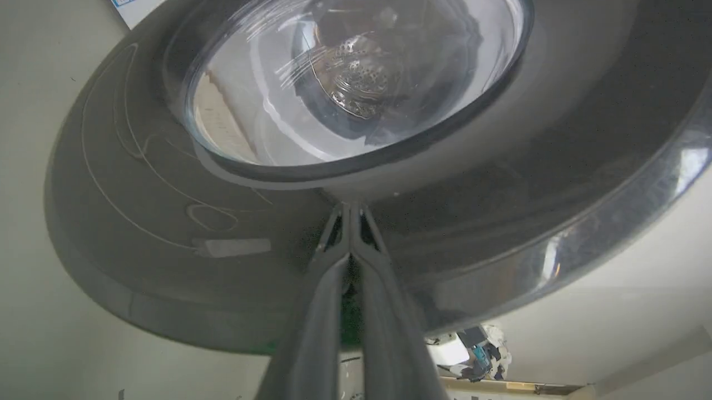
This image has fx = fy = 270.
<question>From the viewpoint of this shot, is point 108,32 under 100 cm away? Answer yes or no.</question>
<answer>yes</answer>
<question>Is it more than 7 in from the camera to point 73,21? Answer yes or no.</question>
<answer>yes</answer>
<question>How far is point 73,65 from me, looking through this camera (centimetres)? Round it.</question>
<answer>41</answer>
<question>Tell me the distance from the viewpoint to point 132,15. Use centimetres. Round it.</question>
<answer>50</answer>
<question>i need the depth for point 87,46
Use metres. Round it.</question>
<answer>0.43</answer>
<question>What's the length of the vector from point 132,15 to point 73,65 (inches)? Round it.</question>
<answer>6</answer>
